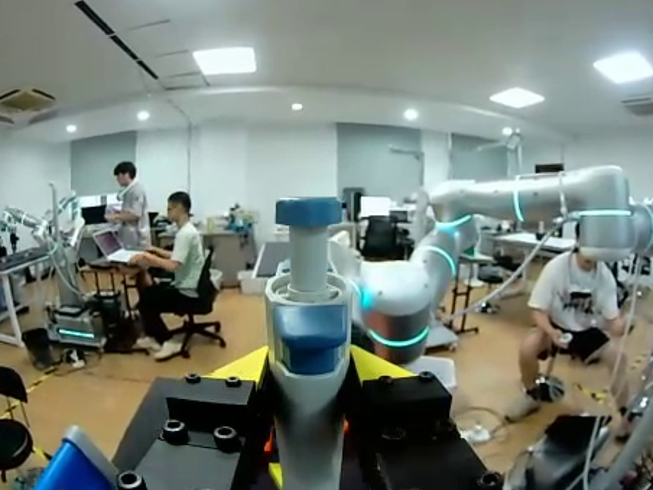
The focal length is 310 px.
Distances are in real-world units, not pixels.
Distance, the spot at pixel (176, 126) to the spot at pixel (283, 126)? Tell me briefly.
1.94 metres or so.
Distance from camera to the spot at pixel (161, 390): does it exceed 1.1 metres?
no
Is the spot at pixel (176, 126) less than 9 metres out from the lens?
yes
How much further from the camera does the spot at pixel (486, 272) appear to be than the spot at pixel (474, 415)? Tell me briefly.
2.13 metres farther.
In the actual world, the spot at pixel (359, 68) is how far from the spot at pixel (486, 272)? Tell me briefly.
Straight line: 2.94 metres.
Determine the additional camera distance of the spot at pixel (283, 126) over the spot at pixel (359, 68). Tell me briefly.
About 2.05 metres further away.
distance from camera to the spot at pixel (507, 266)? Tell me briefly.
Maybe 3.22 metres.
